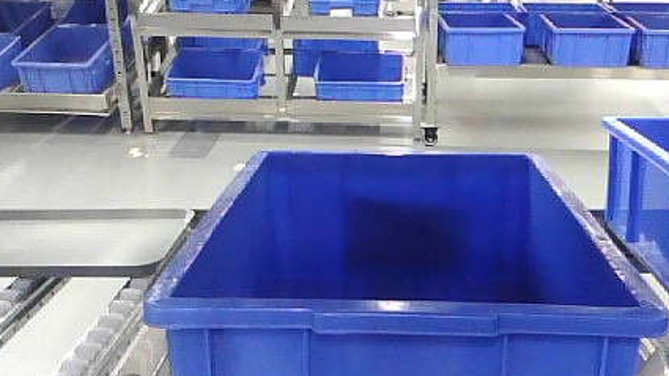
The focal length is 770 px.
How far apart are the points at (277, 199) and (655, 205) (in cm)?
48.5
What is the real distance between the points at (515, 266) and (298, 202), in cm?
28.5
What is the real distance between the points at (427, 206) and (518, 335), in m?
0.452
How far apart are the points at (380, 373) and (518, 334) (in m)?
0.100
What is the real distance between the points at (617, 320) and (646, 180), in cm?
57.1
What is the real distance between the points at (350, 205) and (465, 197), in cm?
14.3
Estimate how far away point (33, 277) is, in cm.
101.3
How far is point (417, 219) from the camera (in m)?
0.973
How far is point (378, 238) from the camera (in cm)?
97.6
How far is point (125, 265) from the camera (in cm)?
102.3
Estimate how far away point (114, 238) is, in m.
1.151
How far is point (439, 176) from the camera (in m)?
0.959
